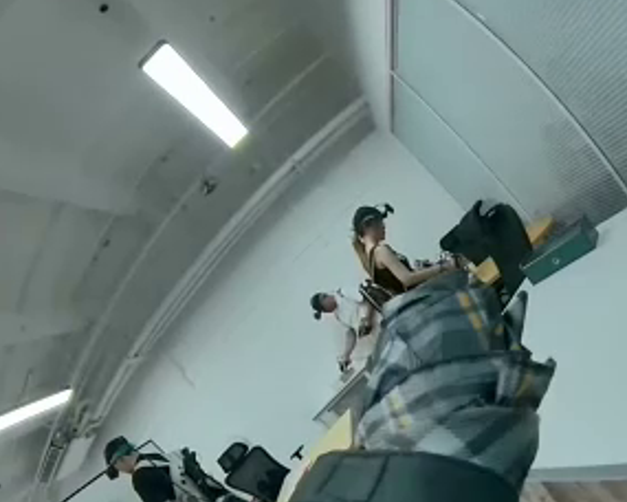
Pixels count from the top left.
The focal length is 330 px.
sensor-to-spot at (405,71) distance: 7.8 ft.
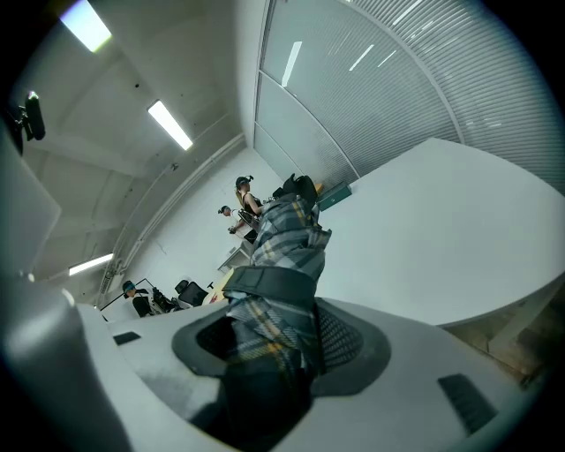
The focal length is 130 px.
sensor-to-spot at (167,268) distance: 9.2 ft.
